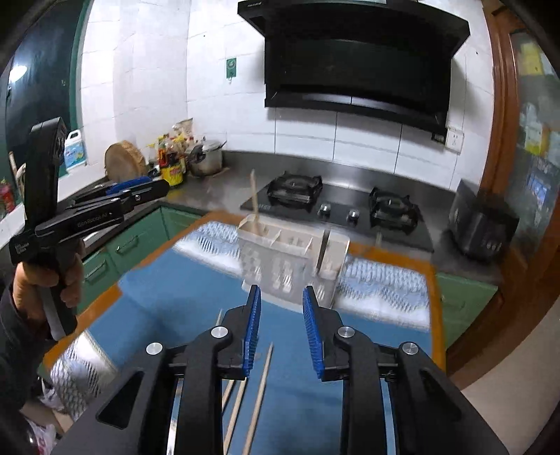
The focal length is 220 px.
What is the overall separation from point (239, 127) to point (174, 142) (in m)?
0.40

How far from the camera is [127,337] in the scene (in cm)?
32.3

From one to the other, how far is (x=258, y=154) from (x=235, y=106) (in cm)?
33.4

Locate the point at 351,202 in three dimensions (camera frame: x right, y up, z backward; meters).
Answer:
(0.317, 0.159, -0.901)

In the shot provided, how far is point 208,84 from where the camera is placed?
103.4 cm

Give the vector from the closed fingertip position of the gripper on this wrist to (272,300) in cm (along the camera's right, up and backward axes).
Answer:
(-1.5, -8.8, -29.5)

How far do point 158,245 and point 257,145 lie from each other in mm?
778

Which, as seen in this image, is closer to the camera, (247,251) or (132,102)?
(247,251)

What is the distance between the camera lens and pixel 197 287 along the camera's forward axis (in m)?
0.45

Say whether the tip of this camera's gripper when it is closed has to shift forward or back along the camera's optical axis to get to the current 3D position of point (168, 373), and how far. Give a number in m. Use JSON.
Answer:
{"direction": "back", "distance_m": 0.069}

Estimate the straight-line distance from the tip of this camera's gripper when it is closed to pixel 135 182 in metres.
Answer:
0.21

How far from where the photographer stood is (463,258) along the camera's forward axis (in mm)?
575

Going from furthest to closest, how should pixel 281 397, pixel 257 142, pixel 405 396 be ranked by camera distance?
pixel 257 142
pixel 281 397
pixel 405 396

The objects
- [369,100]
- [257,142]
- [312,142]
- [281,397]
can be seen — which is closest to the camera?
[281,397]

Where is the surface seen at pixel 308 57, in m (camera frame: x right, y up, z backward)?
(0.134, 0.826, -0.721)

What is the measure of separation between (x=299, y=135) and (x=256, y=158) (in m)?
0.29

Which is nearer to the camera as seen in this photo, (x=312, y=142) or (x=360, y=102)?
(x=360, y=102)

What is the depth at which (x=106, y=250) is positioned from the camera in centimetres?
68.6

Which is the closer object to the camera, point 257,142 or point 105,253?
point 105,253

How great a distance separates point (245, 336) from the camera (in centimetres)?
7.9

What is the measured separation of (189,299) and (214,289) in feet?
0.20

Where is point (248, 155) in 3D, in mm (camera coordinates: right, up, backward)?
(-179, 487, -1190)

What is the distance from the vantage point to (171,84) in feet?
3.18

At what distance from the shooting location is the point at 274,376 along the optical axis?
11.38 inches

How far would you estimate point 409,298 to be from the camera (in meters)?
0.41

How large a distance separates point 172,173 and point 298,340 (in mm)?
1011

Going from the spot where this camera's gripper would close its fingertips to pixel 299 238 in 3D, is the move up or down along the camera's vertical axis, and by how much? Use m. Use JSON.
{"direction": "up", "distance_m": 0.035}
